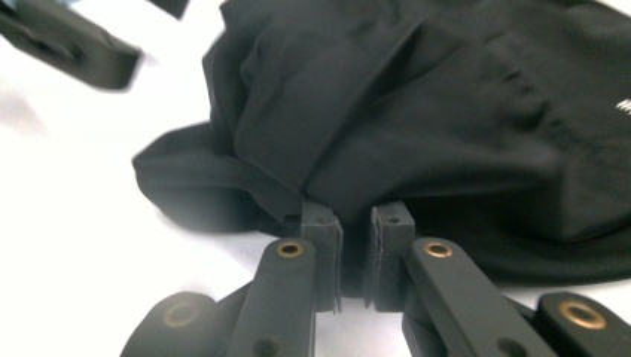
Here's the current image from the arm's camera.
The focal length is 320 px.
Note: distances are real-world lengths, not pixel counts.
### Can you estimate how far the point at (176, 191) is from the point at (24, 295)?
0.079 meters

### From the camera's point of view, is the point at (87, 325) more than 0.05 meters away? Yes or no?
yes

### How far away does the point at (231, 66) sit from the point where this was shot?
0.126 meters

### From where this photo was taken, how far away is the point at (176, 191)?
0.134 meters

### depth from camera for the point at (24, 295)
0.136 meters

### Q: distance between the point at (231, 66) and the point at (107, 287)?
0.107 meters

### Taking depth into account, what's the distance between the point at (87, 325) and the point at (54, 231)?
0.052 meters

